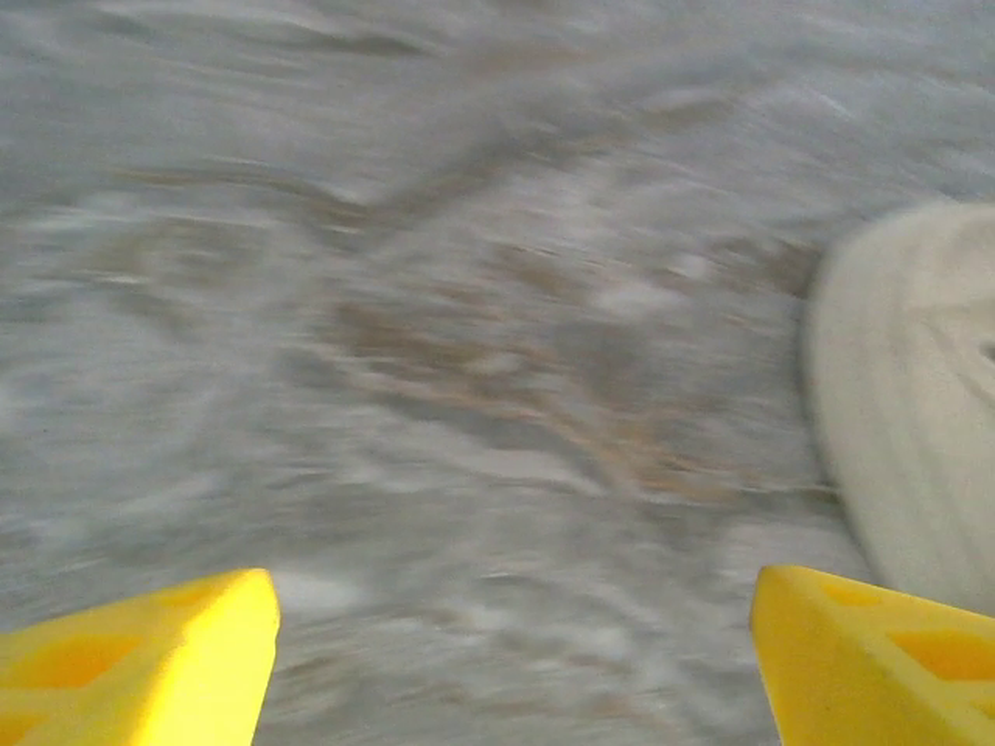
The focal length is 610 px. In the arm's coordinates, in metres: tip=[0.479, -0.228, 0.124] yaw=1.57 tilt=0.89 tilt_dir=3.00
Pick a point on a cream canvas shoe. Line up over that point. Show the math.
Cream canvas shoe: at (899, 333)
Spot straight below the gripper: (458, 628)
Gap right in the picture ~ 0.147 m
Gap up in the picture ~ 0.094 m
Picture right, in the arm's axes = (cos(yaw), sin(yaw)) = (cos(1.57), sin(1.57)) = (0.001, 1.000)
Picture up, in the arm's axes = (-sin(yaw), cos(yaw)) = (-1.000, 0.001)
Move = gap right * picture right + gap up * picture up = 0.147 * (0.001, 1.000) + 0.094 * (-1.000, 0.001) = (-0.094, 0.147) m
New position = tip + move = (0.479, -0.228) + (-0.094, 0.147) = (0.385, -0.081) m
Distance to move = sqrt((-0.094)**2 + 0.147**2) = 0.174 m
Lined up already (within 0.02 m)? 0.174 >= 0.02, so no
